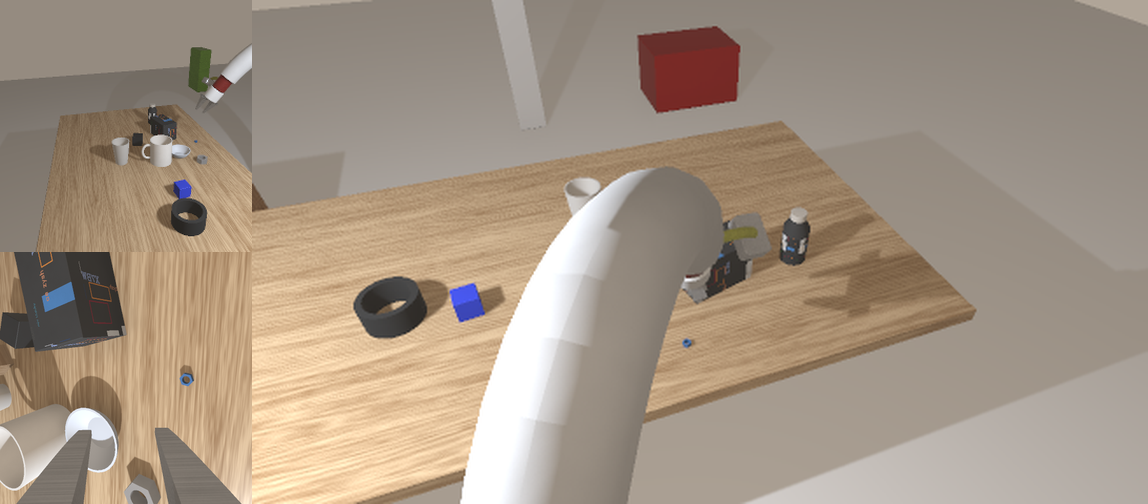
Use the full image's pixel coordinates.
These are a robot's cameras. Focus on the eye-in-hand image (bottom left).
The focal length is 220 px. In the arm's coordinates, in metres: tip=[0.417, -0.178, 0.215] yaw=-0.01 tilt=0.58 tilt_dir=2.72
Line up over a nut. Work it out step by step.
Nut: pixel (184, 381)
Going straight down, the gripper lands at: (189, 378)
Offset right in the image ≈ -0.007 m
Offset up in the image ≈ -0.005 m
Image right, in the arm's axes = (cos(yaw), sin(yaw)) = (cos(-0.01), sin(-0.01)) = (1.000, -0.010)
Image up, in the arm's axes = (-sin(yaw), cos(yaw)) = (0.010, 1.000)
Move = offset right * image right + offset up * image up = -0.007 * (1.000, -0.010) + (-0.005) * (0.010, 1.000) = (-0.007, -0.005) m
New position = tip + move = (0.417, -0.178) + (-0.007, -0.005) = (0.410, -0.183) m
Length of the move = sqrt((-0.007)^2 + (-0.005)^2) = 0.009 m
Lined up before moving (within 0.02 m)? 0.009 < 0.02, so yes
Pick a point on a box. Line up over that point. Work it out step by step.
Box: pixel (67, 286)
Going straight down, the gripper lands at: (189, 378)
Offset right in the image ≈ -0.095 m
Offset up in the image ≈ 0.099 m
Image right, in the arm's axes = (cos(yaw), sin(yaw)) = (cos(-0.01), sin(-0.01)) = (1.000, -0.010)
Image up, in the arm's axes = (-sin(yaw), cos(yaw)) = (0.010, 1.000)
Move = offset right * image right + offset up * image up = -0.095 * (1.000, -0.010) + 0.099 * (0.010, 1.000) = (-0.094, 0.100) m
New position = tip + move = (0.417, -0.178) + (-0.094, 0.100) = (0.323, -0.078) m
Length of the move = sqrt((-0.094)^2 + 0.100^2) = 0.137 m
Lined up before moving (within 0.02 m)? 0.137 >= 0.02, so no
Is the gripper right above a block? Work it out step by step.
Block: pixel (16, 330)
Going straight down, the gripper lands at: (189, 378)
Offset right in the image ≈ -0.248 m
Offset up in the image ≈ 0.063 m
Image right, in the arm's axes = (cos(yaw), sin(yaw)) = (cos(-0.01), sin(-0.01)) = (1.000, -0.010)
Image up, in the arm's axes = (-sin(yaw), cos(yaw)) = (0.010, 1.000)
Move = offset right * image right + offset up * image up = -0.248 * (1.000, -0.010) + 0.063 * (0.010, 1.000) = (-0.247, 0.065) m
New position = tip + move = (0.417, -0.178) + (-0.247, 0.065) = (0.170, -0.113) m
Length of the move = sqrt((-0.247)^2 + 0.065^2) = 0.255 m
Lined up (within 0.02 m)? 0.255 >= 0.02, so no
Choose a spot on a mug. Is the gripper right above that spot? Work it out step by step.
Mug: pixel (32, 443)
Going straight down, the gripper lands at: (189, 378)
Offset right in the image ≈ -0.180 m
Offset up in the image ≈ -0.084 m
Image right, in the arm's axes = (cos(yaw), sin(yaw)) = (cos(-0.01), sin(-0.01)) = (1.000, -0.010)
Image up, in the arm's axes = (-sin(yaw), cos(yaw)) = (0.010, 1.000)
Move = offset right * image right + offset up * image up = -0.180 * (1.000, -0.010) + (-0.084) * (0.010, 1.000) = (-0.181, -0.082) m
New position = tip + move = (0.417, -0.178) + (-0.181, -0.082) = (0.236, -0.260) m
Length of the move = sqrt((-0.181)^2 + (-0.082)^2) = 0.199 m
Lined up (within 0.02 m)? 0.199 >= 0.02, so no
